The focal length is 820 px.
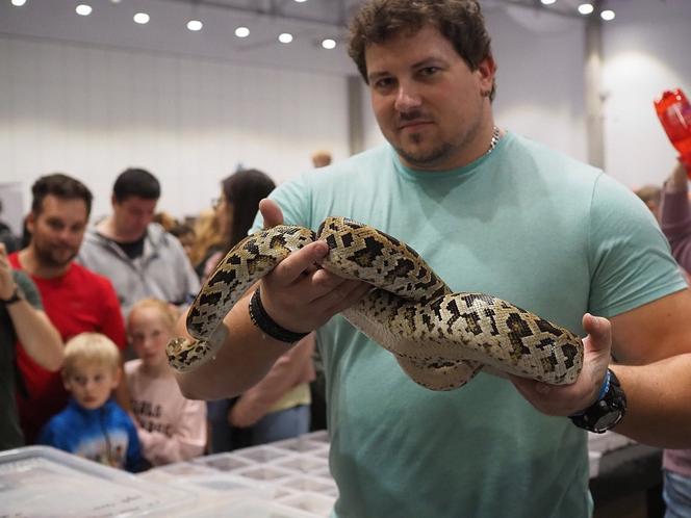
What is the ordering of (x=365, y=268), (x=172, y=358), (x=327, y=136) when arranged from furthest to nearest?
(x=327, y=136)
(x=172, y=358)
(x=365, y=268)

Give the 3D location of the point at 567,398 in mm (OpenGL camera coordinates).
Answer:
(348, -219, -1287)

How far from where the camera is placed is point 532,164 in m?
1.71

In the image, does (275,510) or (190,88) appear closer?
(275,510)

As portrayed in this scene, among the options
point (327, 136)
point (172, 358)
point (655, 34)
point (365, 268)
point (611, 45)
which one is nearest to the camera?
point (365, 268)

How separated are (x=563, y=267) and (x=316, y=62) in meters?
4.76

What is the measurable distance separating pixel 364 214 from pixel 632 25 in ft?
12.9

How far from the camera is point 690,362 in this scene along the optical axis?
5.07 ft

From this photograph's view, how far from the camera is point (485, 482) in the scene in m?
1.61

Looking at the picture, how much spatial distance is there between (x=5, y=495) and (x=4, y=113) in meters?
3.08

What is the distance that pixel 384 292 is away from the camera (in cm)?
141

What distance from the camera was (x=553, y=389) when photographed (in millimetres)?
1275

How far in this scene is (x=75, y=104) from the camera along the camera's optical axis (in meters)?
6.20

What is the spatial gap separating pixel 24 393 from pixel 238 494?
1.39 metres

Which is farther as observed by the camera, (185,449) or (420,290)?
(185,449)

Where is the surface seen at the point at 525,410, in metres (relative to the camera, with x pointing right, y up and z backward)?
(0.36, -0.30, -1.62)

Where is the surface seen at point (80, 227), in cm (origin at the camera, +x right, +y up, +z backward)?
(-103, 12, -320)

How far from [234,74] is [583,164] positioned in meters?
5.96

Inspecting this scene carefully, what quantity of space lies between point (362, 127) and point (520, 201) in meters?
6.66

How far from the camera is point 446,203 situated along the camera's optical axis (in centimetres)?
169

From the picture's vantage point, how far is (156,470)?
2674 millimetres

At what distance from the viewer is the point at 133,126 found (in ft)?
23.0

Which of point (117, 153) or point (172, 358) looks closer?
point (172, 358)
